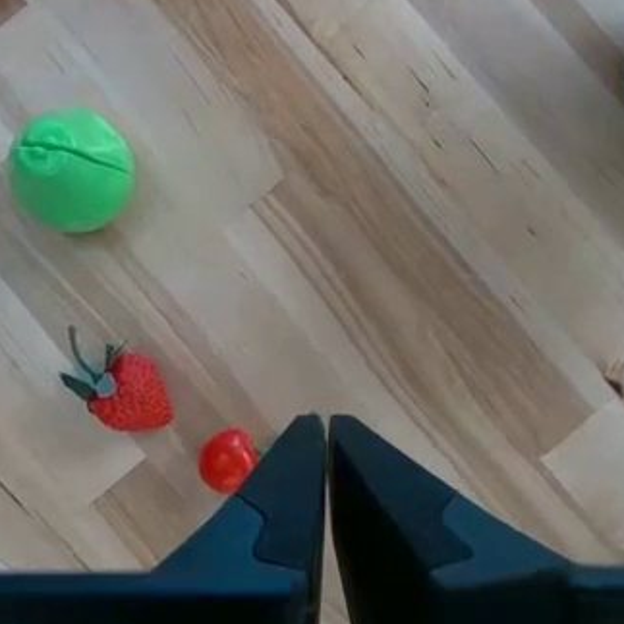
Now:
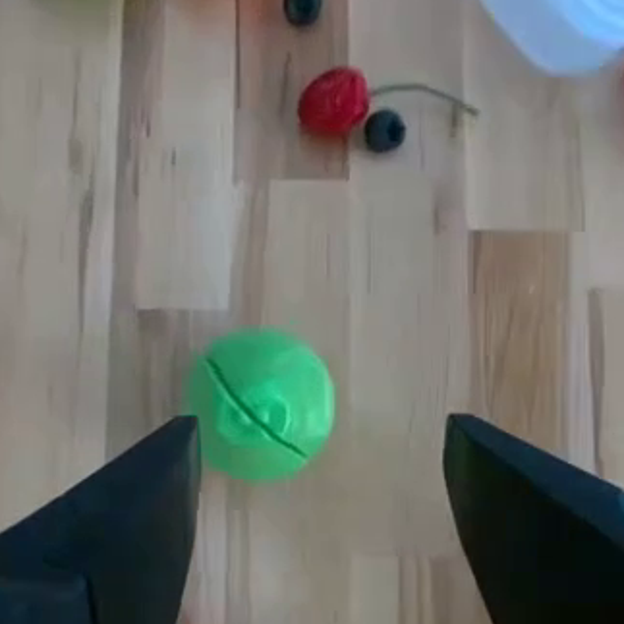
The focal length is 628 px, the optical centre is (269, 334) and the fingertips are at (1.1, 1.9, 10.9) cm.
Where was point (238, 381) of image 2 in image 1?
[23, 135]
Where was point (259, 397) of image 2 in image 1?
[40, 130]
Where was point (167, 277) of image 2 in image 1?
out of view
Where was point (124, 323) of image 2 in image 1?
out of view
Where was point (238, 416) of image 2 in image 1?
[35, 152]
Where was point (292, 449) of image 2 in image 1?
[101, 164]
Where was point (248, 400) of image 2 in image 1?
[34, 137]
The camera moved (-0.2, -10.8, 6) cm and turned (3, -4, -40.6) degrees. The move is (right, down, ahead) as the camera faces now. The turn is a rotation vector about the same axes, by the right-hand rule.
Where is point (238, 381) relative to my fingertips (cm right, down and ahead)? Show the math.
Same point in image 1: (23, 135)
Lens distortion: small
Without the rotation = (23, 135) rotated by (-3, 4, 40.6) degrees = (242, 78)
Shift in y = 78 - 381 = -303 px
Pixels from centre = 78 - 334 = -256 px
Depth = (focal length × move down - pixels from centre × move ahead) / shift = (628 × (-10.8) - (-256) × 6) / (-303) = (-6782.4 - (-1536)) / (-303) = -5246.4 / (-303) = 17.3 cm
Right of the camera = (x - centre x) × depth / focal length = (238 - 269) × 17.3 / 628 = -0.9 cm
Down from the camera = (y - centre y) × depth / focal length = (381 - 334) × 17.3 / 628 = 1.3 cm
From the fingertips = (right, down, depth) - fingertips = (-0.9, 1.3, 17.3) - (1.1, 1.9, 10.9) = (-2.0, -0.6, 6.4) cm
Between the fingers? no
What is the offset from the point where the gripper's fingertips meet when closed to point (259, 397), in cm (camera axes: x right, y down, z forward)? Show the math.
Same point in image 1: (40, 130)
Lens distortion: small
Without the rotation = (40, 130) rotated by (-3, 4, 40.6) degrees = (258, 84)
Shift in y = 84 - 397 = -313 px
Pixels from centre = 84 - 334 = -250 px
Depth = (focal length × move down - pixels from centre × move ahead) / shift = (628 × (-10.8) - (-250) × 6) / (-313) = (-6782.4 - (-1500)) / (-313) = -5282.4 / (-313) = 16.9 cm
Right of the camera = (x - centre x) × depth / focal length = (259 - 269) × 16.9 / 628 = -0.3 cm
Down from the camera = (y - centre y) × depth / focal length = (397 - 334) × 16.9 / 628 = 1.7 cm
From the fingertips = (right, down, depth) - fingertips = (-0.3, 1.7, 16.9) - (1.1, 1.9, 10.9) = (-1.4, -0.2, 6.0) cm
Between the fingers? no
